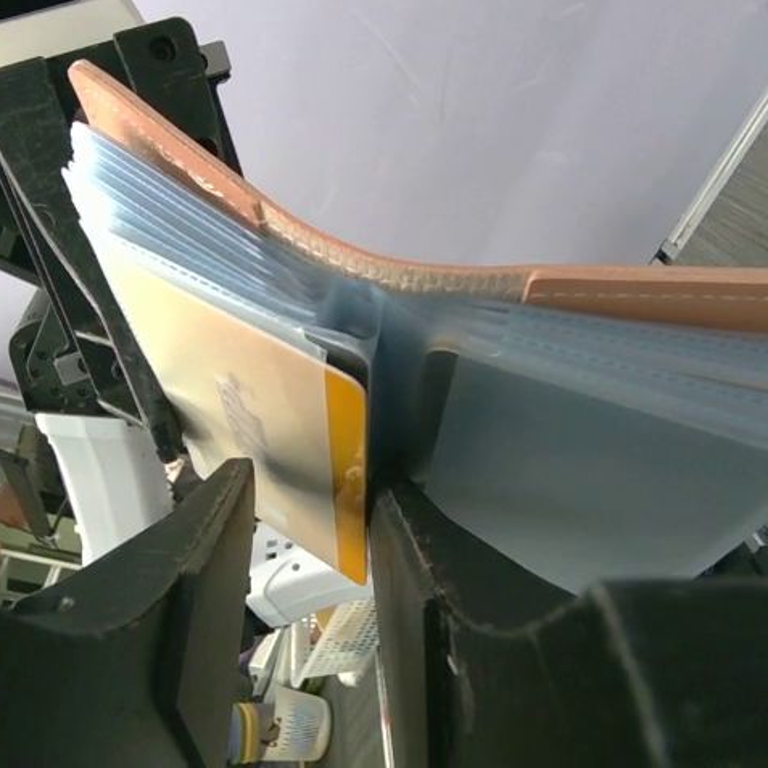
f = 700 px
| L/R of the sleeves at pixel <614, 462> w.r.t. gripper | right |
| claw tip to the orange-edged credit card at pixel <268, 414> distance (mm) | 24 |
